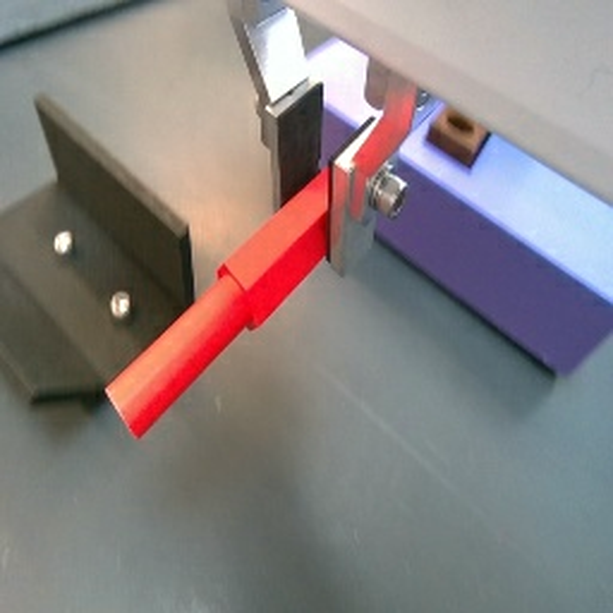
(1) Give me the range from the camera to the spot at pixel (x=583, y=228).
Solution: 21.8 cm
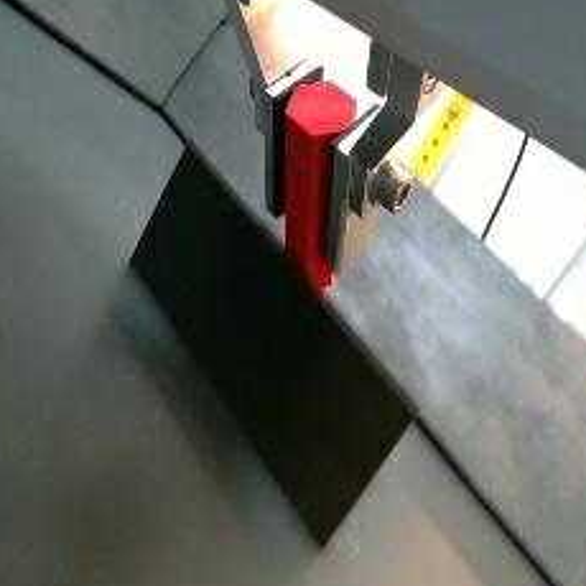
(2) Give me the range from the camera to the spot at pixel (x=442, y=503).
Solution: 25.1 cm
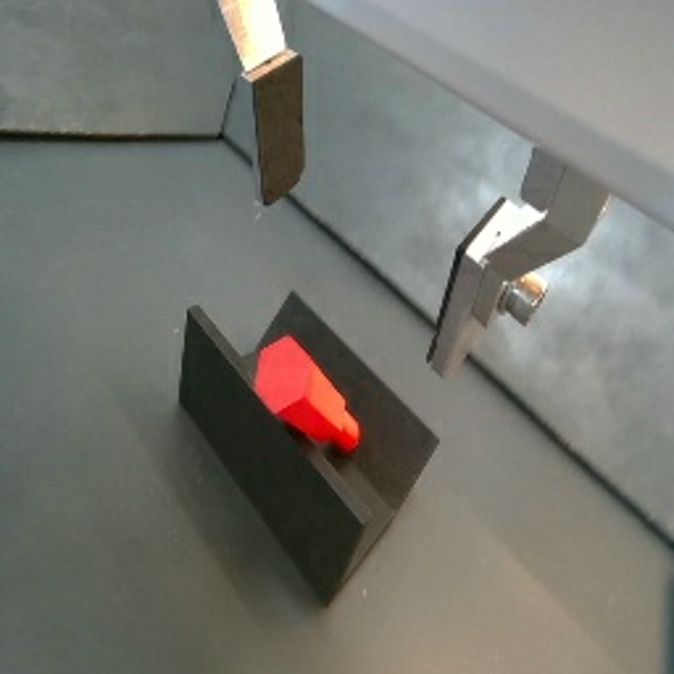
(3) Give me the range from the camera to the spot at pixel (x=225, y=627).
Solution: 16.8 cm
